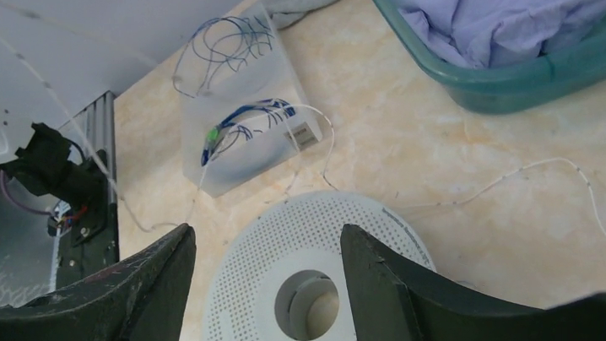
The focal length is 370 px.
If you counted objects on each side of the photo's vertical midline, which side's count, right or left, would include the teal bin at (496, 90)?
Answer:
right
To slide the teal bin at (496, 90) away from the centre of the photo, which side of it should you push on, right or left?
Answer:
left
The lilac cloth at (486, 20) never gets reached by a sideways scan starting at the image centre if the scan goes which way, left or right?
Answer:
left
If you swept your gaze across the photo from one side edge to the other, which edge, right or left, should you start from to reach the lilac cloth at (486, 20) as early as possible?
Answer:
right
